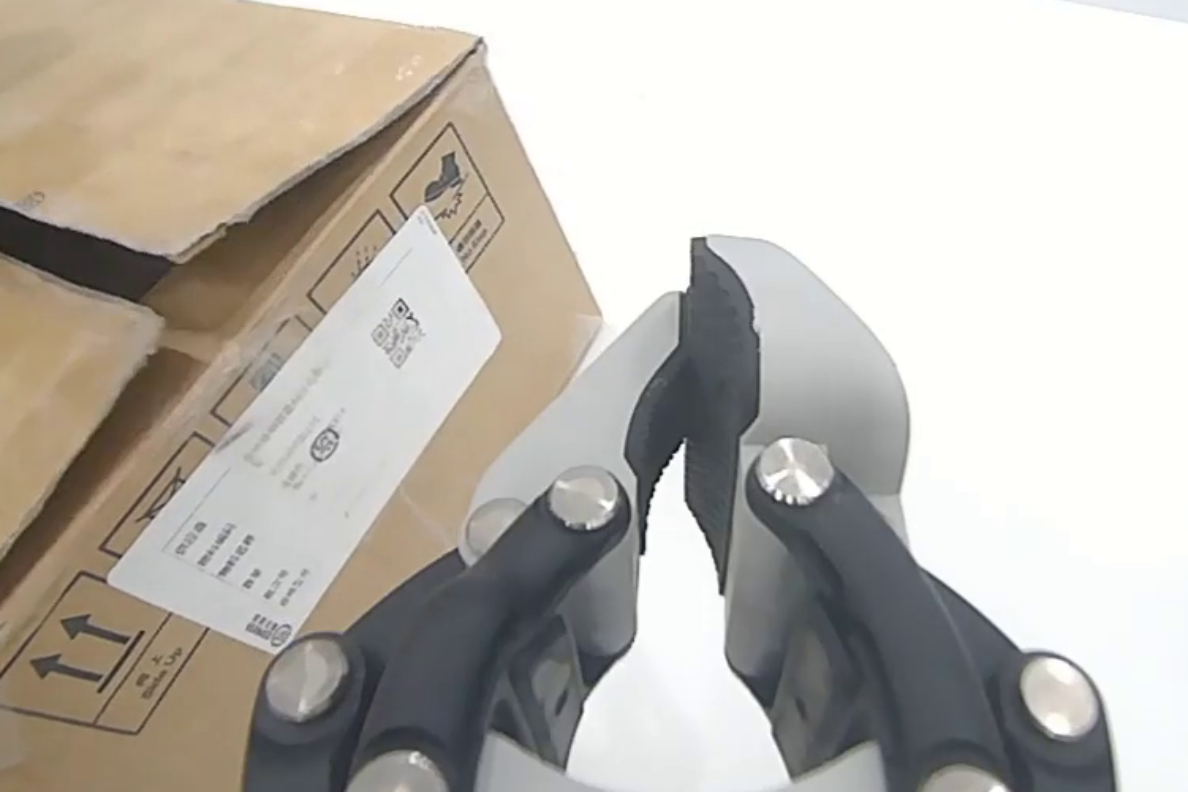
Along its longest axis, the white label at pixel (266, 520) measures 12 cm.
